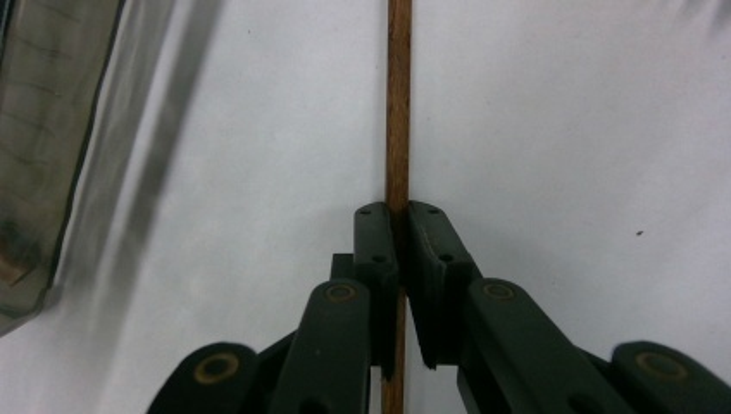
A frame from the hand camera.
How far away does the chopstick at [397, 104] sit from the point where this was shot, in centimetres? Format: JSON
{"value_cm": 10.2}
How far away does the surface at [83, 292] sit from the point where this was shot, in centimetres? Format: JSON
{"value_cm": 11.6}
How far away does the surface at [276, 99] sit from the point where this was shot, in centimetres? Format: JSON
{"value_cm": 10.3}
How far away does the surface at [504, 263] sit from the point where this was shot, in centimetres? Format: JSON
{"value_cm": 11.1}
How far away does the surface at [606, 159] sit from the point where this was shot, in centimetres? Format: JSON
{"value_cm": 10.5}
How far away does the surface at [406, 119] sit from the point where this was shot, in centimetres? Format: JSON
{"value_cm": 10.3}
